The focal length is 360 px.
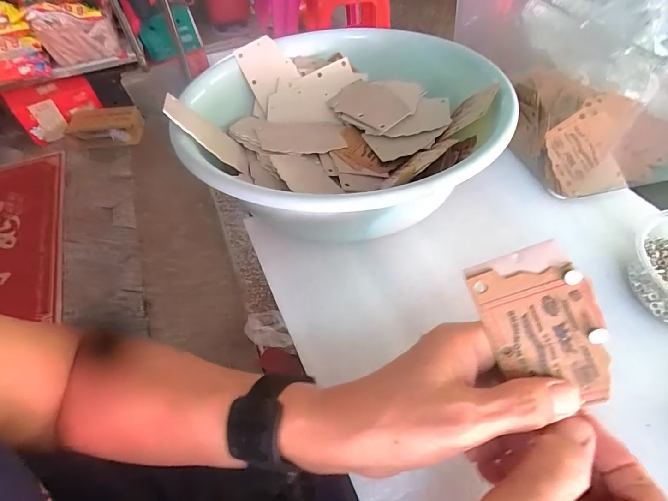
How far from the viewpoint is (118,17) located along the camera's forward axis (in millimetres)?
1656

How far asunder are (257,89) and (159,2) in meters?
1.629

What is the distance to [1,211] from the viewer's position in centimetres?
149.1

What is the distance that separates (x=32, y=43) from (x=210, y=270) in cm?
122.5

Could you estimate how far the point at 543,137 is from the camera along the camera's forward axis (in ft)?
1.174

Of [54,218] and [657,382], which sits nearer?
[657,382]

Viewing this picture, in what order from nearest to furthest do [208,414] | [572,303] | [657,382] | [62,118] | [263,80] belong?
[572,303]
[208,414]
[657,382]
[263,80]
[62,118]

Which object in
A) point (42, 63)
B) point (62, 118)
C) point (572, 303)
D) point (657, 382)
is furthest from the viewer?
point (62, 118)

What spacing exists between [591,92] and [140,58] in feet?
6.171

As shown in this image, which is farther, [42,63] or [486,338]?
[42,63]

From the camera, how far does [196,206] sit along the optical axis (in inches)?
53.15

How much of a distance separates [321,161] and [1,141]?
230.8cm

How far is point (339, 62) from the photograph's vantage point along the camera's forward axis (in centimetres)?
40.9

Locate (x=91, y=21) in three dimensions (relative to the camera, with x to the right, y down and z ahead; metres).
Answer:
(-1.001, -0.946, 1.496)

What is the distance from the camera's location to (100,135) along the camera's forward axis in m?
1.719

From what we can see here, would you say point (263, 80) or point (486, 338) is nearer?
point (486, 338)

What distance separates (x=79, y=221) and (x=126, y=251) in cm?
27.1

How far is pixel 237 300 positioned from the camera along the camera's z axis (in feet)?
3.896

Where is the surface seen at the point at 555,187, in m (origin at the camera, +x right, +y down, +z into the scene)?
(0.224, -0.064, 0.367)

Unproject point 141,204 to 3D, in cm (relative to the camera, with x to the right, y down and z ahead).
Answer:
(-77.5, -18.6, 145.7)

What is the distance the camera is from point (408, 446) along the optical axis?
0.169m

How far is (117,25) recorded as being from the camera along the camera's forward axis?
1675 millimetres

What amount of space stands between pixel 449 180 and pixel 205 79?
27.6cm
